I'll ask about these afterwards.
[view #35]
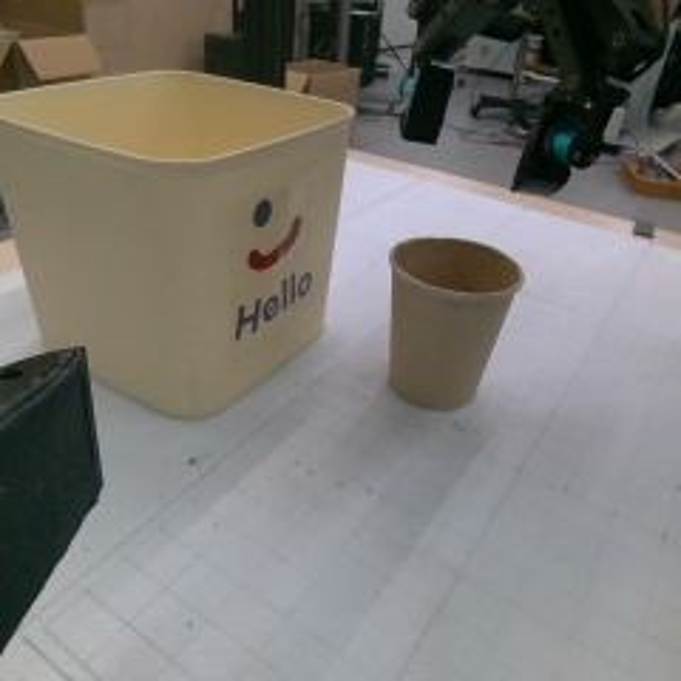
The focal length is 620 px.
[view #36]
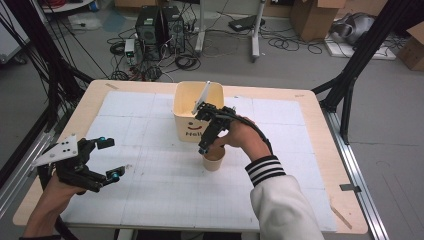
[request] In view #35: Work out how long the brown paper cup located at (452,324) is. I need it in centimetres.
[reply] 9.9
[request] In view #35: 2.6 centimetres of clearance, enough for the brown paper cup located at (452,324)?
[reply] No.
